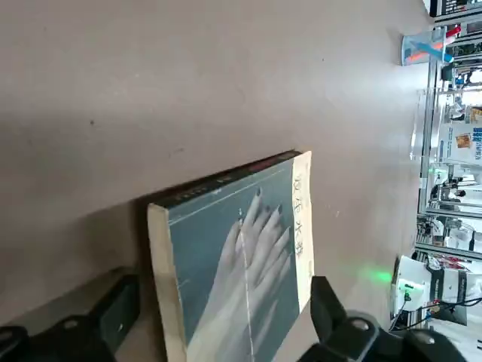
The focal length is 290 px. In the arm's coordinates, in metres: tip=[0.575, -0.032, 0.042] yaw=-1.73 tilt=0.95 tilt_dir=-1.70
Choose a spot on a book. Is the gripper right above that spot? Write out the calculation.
Book: pixel (231, 237)
Spot straight below the gripper: (208, 274)
Error right in the image ~ 0.025 m
Error up in the image ~ 0.014 m
Image right, in the arm's axes = (cos(yaw), sin(yaw)) = (cos(-1.73), sin(-1.73)) = (-0.159, -0.987)
Image up, in the arm's axes = (-sin(yaw), cos(yaw)) = (0.987, -0.159)
Move = error right * image right + error up * image up = 0.025 * (-0.159, -0.987) + 0.014 * (0.987, -0.159) = (0.010, -0.027) m
Goal = tip + move = (0.575, -0.032) + (0.010, -0.027) = (0.585, -0.059) m
Length of the move = sqrt(0.010**2 + (-0.027)**2) = 0.029 m
Lined up (within 0.02 m)? 0.029 >= 0.02, so no
